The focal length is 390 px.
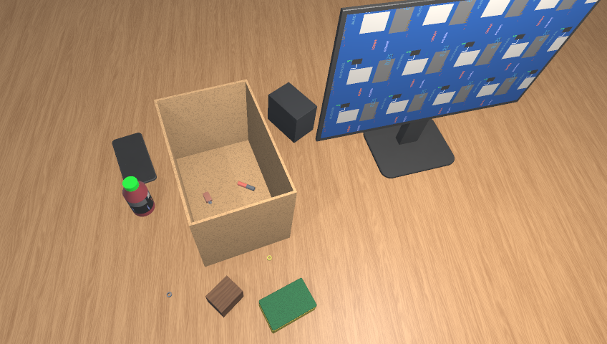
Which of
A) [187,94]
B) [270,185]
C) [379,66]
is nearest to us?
[379,66]

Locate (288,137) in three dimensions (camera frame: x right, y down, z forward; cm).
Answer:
(-4.2, -9.2, 106.2)

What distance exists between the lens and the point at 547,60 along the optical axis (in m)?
0.919

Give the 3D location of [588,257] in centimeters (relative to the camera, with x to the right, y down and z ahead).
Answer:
(69.4, 20.9, 95.5)

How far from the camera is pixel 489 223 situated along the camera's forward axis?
0.979 metres

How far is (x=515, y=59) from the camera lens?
87.3cm

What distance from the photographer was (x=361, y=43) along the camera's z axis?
0.691 metres

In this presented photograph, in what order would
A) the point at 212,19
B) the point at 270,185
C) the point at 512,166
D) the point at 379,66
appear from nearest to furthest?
the point at 379,66, the point at 270,185, the point at 512,166, the point at 212,19

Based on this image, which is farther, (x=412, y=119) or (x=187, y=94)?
(x=412, y=119)

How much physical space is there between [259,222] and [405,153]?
48.4 cm

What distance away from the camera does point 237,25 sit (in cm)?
128.3

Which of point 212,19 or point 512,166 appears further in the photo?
point 212,19

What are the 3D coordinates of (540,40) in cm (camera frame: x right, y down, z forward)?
(50.9, -28.2, 84.2)

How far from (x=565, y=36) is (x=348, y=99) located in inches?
19.76

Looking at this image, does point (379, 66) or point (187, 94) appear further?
point (187, 94)

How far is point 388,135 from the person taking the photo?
108.6cm

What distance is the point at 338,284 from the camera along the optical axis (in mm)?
865

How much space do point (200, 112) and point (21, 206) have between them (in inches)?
18.20

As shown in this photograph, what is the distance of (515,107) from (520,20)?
499 mm

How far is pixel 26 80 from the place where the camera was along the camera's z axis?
3.556 ft

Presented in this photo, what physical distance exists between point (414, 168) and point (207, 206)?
1.771 feet

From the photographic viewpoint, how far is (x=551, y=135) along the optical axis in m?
1.154

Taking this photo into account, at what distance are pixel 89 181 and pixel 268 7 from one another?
814mm
